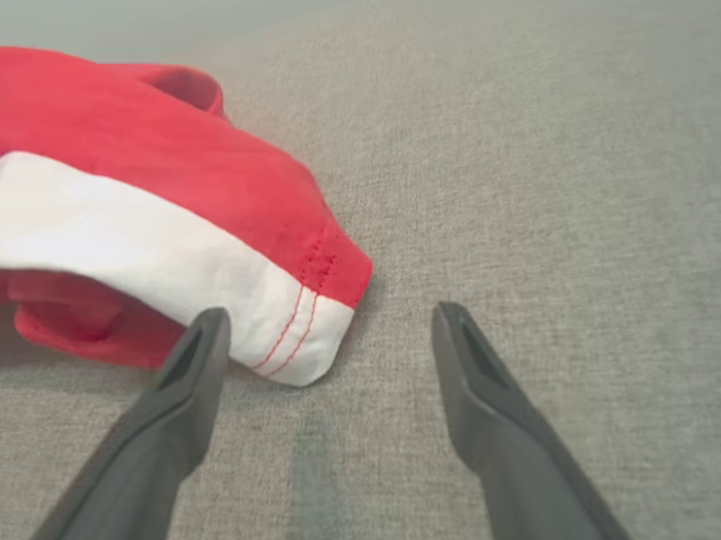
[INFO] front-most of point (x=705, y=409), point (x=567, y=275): Point (x=705, y=409)
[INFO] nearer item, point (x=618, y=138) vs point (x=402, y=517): Point (x=402, y=517)
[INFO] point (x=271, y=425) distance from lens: 12.6 cm
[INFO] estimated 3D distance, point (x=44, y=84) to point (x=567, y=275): 15.2 cm
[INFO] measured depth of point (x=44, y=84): 13.9 cm
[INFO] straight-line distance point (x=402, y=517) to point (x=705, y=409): 6.3 cm
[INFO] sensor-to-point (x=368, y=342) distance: 13.2 cm
